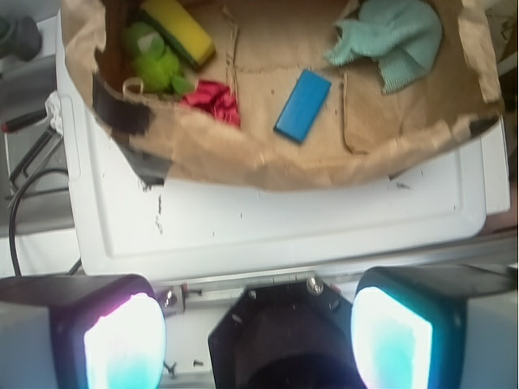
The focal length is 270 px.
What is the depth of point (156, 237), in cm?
27.7
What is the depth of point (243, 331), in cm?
26.3
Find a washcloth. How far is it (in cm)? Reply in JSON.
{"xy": [397, 32], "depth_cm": 20.5}
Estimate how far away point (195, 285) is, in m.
0.277
